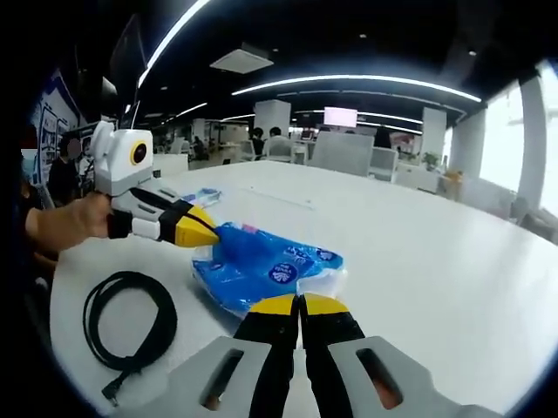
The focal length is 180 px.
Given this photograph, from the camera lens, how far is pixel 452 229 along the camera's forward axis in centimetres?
36.4

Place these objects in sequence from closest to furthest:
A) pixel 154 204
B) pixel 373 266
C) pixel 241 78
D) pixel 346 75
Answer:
pixel 154 204
pixel 373 266
pixel 346 75
pixel 241 78

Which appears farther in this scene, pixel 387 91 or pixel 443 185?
pixel 387 91

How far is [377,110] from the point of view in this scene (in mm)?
4258

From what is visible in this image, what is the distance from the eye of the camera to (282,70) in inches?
128.44

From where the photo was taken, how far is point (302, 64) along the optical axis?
9.651 ft

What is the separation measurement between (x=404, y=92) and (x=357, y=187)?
15.999ft

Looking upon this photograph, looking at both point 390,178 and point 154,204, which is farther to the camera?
point 390,178

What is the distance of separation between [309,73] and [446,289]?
453.0cm

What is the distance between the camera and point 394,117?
13.710 feet

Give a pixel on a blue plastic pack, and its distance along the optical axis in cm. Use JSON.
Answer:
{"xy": [261, 272], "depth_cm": 15.7}

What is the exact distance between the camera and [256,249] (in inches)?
6.71

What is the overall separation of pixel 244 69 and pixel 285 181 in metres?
3.69

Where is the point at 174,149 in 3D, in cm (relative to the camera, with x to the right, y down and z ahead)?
(-186.8, -98.3, 227.7)

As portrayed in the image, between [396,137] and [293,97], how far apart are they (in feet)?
10.62

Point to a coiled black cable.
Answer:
(131, 326)

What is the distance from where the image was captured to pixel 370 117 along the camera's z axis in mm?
4433

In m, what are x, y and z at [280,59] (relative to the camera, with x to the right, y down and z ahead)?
(-0.322, -3.063, 2.741)

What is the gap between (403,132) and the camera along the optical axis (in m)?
4.30
